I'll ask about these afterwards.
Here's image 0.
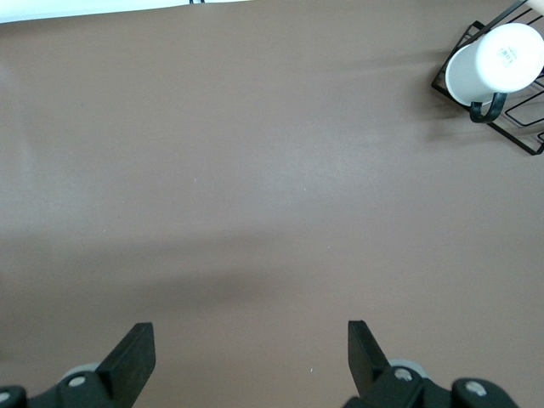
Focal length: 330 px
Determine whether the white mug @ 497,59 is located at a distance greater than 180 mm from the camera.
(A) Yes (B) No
A
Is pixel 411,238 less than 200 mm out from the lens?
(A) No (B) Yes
A
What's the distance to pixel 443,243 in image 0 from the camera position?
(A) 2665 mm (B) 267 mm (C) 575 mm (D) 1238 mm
C
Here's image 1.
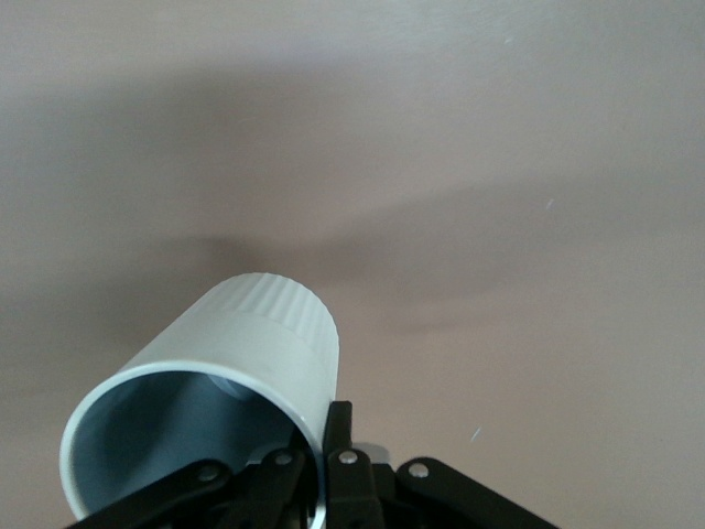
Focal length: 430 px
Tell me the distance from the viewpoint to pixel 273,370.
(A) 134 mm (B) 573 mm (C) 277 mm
A
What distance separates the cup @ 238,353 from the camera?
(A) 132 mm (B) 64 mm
A
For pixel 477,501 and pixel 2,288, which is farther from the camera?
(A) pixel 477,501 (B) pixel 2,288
B
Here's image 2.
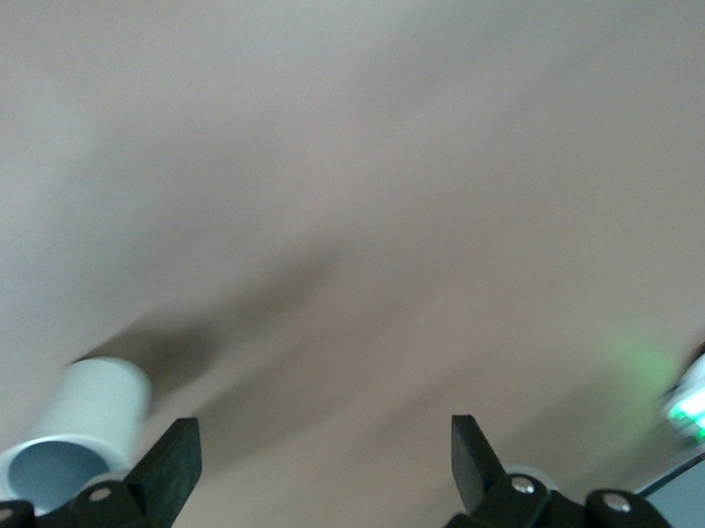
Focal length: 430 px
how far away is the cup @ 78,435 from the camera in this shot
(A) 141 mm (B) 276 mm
B
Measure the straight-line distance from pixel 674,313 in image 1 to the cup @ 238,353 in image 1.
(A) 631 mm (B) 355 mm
B
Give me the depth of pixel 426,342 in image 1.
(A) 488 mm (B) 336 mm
B
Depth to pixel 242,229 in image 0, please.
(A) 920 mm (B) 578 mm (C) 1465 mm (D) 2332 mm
B
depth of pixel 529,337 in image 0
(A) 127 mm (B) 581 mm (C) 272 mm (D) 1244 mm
B
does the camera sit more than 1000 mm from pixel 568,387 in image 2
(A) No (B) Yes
A
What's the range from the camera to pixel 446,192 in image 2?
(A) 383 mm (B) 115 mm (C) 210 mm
A
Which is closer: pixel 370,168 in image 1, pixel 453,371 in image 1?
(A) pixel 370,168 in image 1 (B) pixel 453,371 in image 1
A
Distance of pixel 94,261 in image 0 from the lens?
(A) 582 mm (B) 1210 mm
A
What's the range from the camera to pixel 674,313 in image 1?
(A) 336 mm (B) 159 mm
A
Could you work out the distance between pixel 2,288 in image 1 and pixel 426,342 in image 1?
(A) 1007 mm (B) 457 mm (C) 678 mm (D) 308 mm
D
